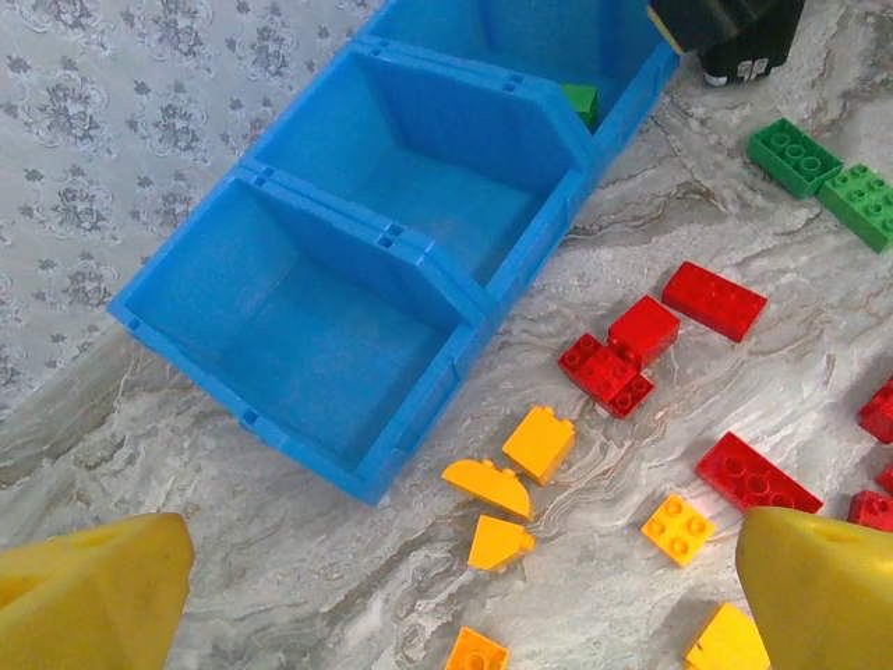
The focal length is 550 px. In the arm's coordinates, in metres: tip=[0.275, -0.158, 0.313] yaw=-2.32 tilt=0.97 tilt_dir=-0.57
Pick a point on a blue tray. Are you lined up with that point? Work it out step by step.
Blue tray: at (332, 289)
Going straight down, the gripper lands at: (583, 610)
Offset right in the image ≈ -0.194 m
Offset up in the image ≈ 0.265 m
Image right, in the arm's axes = (cos(yaw), sin(yaw)) = (cos(-2.32), sin(-2.32)) = (-0.681, -0.732)
Image up, in the arm's axes = (-sin(yaw), cos(yaw)) = (0.732, -0.681)
Move = offset right * image right + offset up * image up = -0.194 * (-0.681, -0.732) + 0.265 * (0.732, -0.681) = (0.326, -0.038) m
Goal = tip + move = (0.275, -0.158) + (0.326, -0.038) = (0.601, -0.196) m
Distance to move = sqrt(0.326^2 + (-0.038)^2) = 0.328 m
Lined up (within 0.02 m)? 0.328 >= 0.02, so no
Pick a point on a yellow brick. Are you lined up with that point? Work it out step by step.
Yellow brick: at (677, 529)
Going straight down, the gripper lands at: (583, 610)
Offset right in the image ≈ 0.062 m
Offset up in the image ≈ 0.043 m
Image right, in the arm's axes = (cos(yaw), sin(yaw)) = (cos(-2.32), sin(-2.32)) = (-0.681, -0.732)
Image up, in the arm's axes = (-sin(yaw), cos(yaw)) = (0.732, -0.681)
Move = offset right * image right + offset up * image up = 0.062 * (-0.681, -0.732) + 0.043 * (0.732, -0.681) = (-0.011, -0.075) m
Goal = tip + move = (0.275, -0.158) + (-0.011, -0.075) = (0.264, -0.233) m
Distance to move = sqrt((-0.011)^2 + (-0.075)^2) = 0.076 m
Lined up (within 0.02 m)? 0.076 >= 0.02, so no
